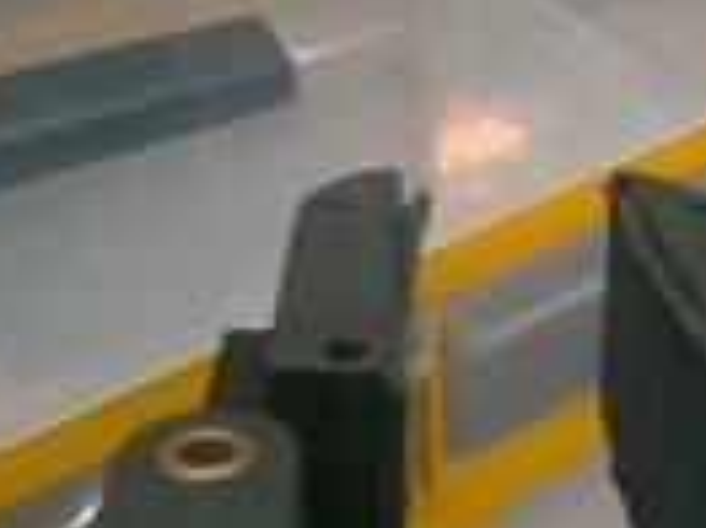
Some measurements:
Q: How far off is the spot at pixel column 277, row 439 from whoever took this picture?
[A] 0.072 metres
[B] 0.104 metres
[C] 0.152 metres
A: A
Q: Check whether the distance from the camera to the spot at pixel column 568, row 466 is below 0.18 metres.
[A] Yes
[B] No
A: B
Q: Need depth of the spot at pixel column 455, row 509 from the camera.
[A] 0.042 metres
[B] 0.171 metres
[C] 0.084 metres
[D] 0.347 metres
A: D
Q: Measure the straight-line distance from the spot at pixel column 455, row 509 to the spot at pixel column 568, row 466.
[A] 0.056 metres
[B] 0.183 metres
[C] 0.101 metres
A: A
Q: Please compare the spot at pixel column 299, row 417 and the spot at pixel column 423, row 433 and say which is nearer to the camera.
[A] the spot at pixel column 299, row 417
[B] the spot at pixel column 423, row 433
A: A
